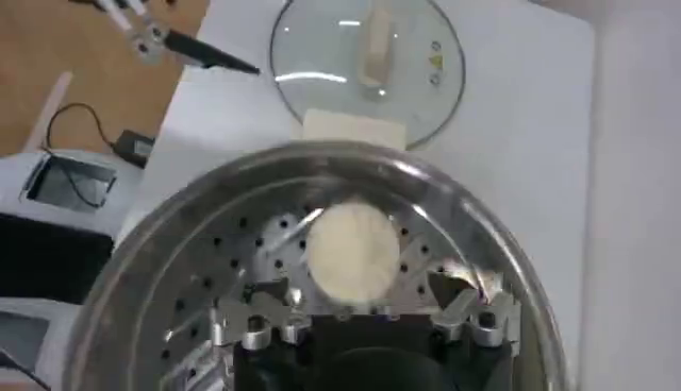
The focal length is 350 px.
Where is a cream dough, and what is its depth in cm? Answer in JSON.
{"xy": [353, 242], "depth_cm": 25.6}
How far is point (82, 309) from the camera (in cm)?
18.9
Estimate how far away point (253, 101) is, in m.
0.475
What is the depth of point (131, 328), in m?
0.243
